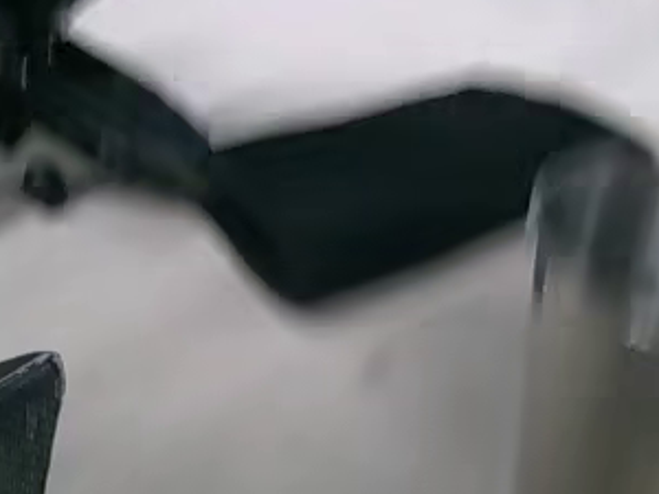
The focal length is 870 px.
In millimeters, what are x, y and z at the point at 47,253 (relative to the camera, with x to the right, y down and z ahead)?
(-87, 2, 261)

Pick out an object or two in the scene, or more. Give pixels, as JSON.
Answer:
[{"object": "cup", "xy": [631, 405]}]

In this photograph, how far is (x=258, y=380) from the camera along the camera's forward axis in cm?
21.7

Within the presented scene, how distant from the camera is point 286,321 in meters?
0.237

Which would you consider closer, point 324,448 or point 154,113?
point 324,448

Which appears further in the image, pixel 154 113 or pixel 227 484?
pixel 154 113

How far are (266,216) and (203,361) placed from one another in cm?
6.7

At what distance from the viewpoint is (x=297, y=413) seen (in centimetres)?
20.6

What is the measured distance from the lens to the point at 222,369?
22.1 cm

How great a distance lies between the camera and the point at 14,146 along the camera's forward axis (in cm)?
31.0

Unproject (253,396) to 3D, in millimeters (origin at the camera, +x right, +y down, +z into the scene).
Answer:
(-19, 37, 212)

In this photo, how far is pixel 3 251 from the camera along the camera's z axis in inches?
10.33

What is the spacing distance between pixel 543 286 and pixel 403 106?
0.203 metres

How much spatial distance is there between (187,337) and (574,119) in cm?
18.3

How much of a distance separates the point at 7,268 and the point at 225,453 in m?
0.103

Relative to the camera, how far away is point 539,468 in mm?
169

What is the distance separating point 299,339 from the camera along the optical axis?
23.1 cm
